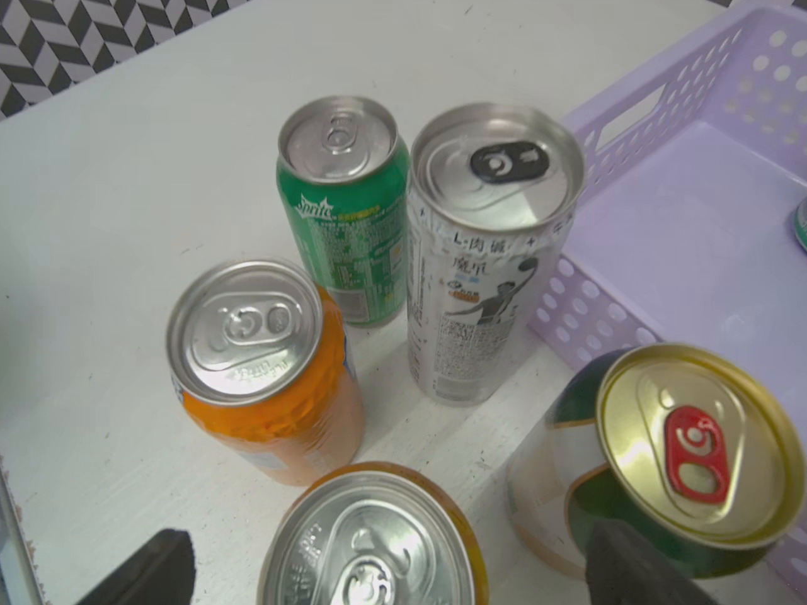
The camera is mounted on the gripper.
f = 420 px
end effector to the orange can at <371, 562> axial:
0.7 centimetres
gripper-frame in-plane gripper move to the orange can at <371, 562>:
left: 0.3 centimetres / down: 1.8 centimetres
